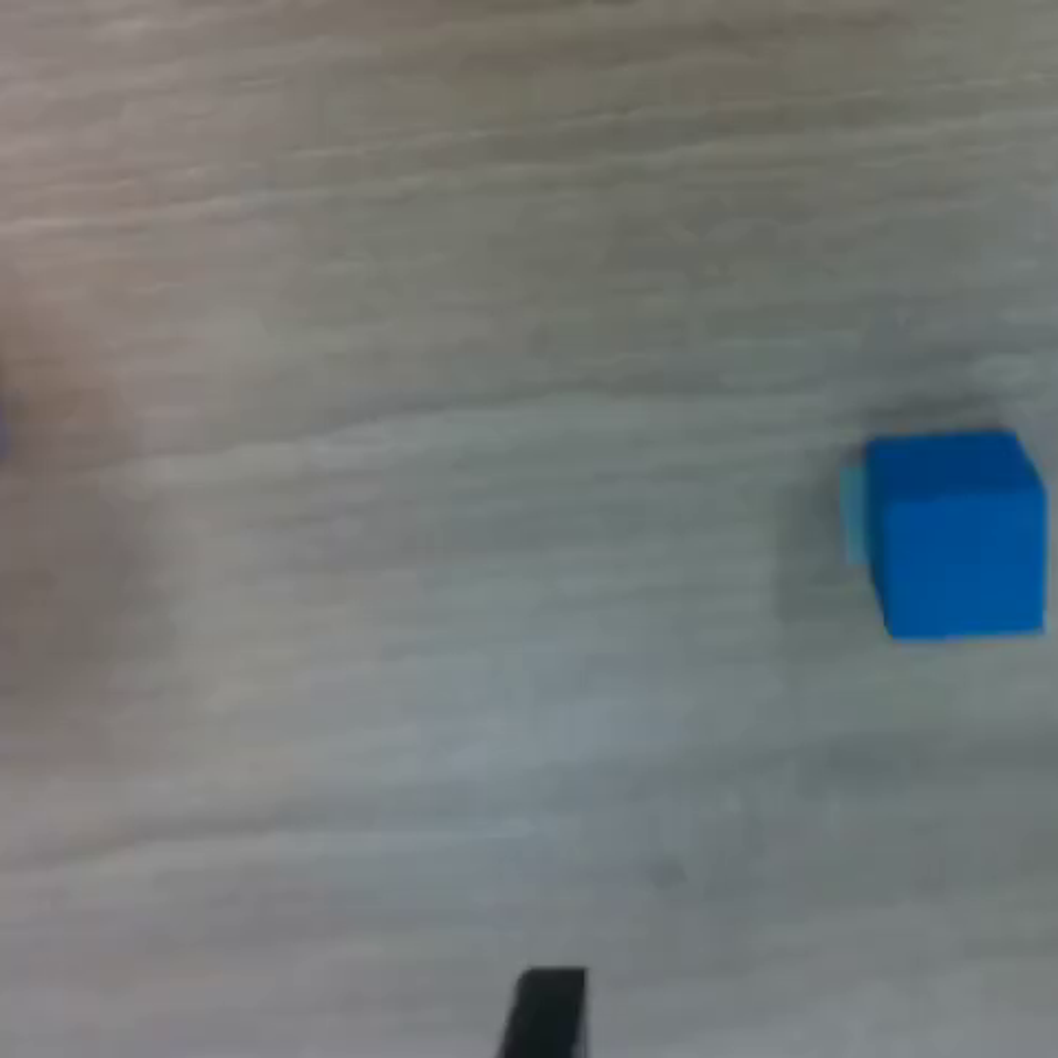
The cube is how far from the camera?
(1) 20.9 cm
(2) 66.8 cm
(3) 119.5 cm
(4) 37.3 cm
1
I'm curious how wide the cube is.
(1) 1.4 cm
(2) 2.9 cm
2
